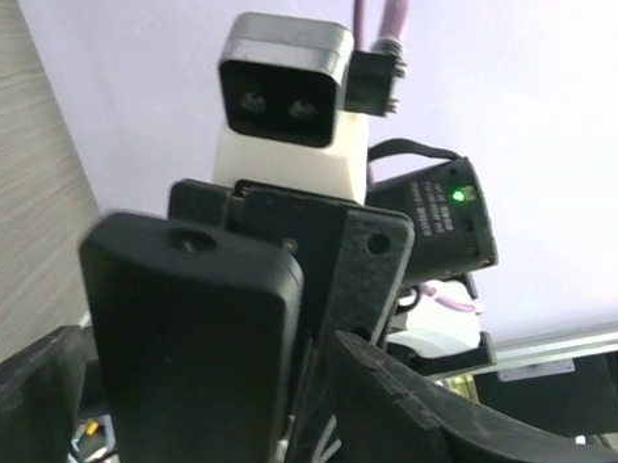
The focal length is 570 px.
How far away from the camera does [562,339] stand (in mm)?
908

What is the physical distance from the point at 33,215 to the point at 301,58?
532mm

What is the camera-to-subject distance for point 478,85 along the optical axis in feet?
2.56

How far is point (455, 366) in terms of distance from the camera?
21.37 inches

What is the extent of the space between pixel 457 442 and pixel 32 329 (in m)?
0.58

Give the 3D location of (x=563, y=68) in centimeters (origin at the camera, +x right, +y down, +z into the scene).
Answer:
(31.0, -20.1, 77.3)

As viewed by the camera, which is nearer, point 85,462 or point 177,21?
point 85,462

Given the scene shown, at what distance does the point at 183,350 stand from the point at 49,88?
73.3 cm

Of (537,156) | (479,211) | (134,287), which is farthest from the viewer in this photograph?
(537,156)

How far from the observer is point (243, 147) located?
0.710 feet

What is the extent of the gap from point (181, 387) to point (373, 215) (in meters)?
0.10

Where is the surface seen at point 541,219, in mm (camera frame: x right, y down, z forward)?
(314, -15, 845)

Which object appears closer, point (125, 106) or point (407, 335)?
point (407, 335)

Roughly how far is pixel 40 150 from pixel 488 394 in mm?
851

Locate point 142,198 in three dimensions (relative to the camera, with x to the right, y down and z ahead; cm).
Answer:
(-24.8, -4.9, 81.9)

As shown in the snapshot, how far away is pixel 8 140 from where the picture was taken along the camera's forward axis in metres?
0.60

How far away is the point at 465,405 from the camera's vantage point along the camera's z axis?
95 millimetres

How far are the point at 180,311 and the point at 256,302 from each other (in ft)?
0.05

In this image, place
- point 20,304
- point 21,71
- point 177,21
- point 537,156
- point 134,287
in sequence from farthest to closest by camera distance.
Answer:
point 537,156 → point 177,21 → point 21,71 → point 20,304 → point 134,287

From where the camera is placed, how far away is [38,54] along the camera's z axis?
0.74 metres

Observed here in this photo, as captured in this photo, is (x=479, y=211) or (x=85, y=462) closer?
(x=479, y=211)

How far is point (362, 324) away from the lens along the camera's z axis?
0.19 meters

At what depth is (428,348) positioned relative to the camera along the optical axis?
0.52 m
